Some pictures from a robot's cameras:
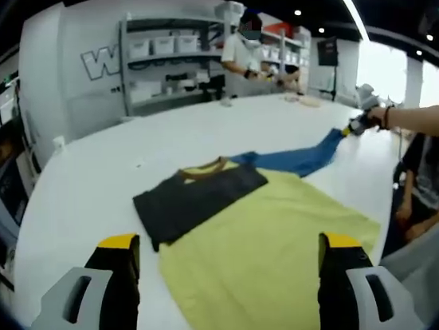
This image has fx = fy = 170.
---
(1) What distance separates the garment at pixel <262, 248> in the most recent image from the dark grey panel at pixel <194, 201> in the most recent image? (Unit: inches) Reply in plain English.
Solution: roughly 6.4 inches
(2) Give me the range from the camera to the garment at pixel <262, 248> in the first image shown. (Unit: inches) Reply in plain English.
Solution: Close to 9.4 inches.
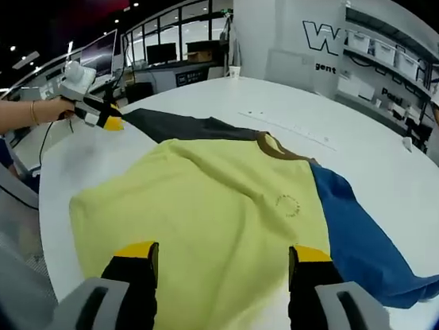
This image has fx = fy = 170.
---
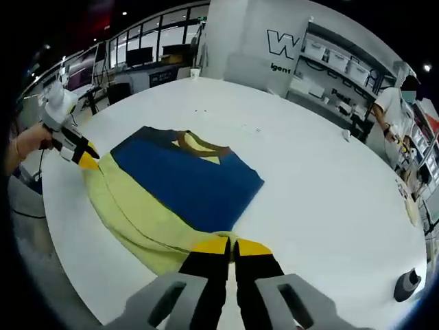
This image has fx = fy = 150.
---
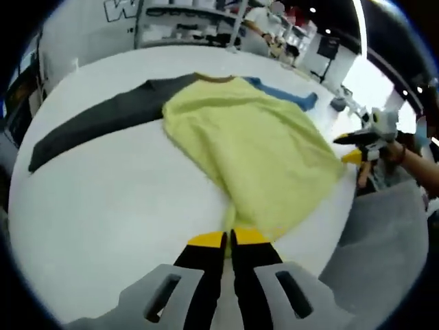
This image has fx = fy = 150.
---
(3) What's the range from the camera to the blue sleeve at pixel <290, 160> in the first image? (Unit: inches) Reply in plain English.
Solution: About 17.9 inches.
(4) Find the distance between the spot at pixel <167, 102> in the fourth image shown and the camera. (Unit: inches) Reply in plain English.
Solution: Close to 9.2 inches.
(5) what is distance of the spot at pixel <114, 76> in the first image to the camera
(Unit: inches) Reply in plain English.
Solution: It's about 74.8 inches away.
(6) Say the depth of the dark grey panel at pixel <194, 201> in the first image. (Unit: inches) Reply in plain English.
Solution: Around 13.2 inches.
